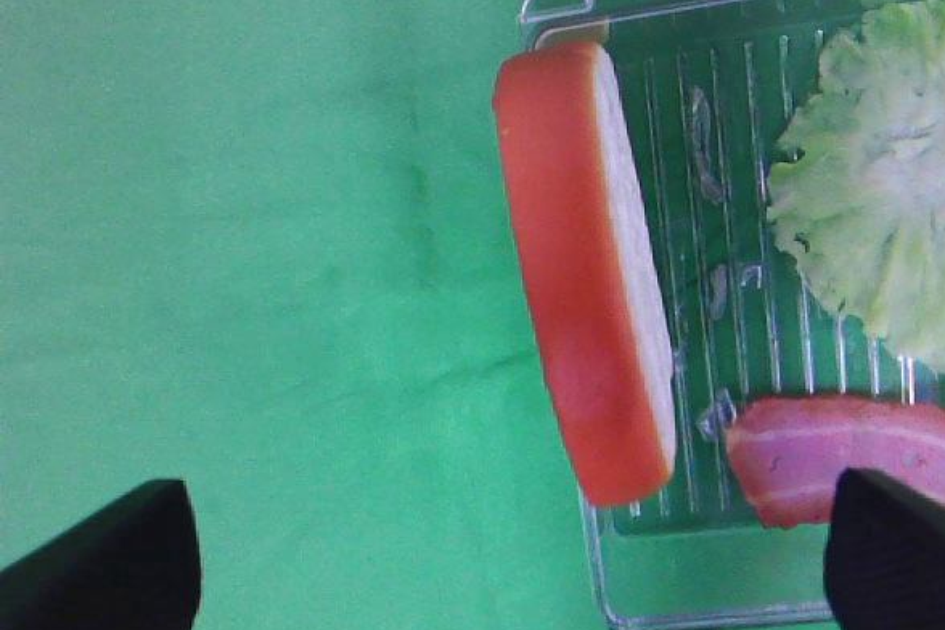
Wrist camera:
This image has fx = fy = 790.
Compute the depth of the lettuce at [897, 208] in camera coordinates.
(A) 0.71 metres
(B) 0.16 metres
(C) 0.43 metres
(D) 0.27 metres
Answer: D
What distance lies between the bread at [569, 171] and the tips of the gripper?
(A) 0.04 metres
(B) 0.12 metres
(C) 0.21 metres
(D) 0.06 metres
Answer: D
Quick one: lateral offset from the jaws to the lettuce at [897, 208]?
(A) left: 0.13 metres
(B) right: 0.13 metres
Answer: B
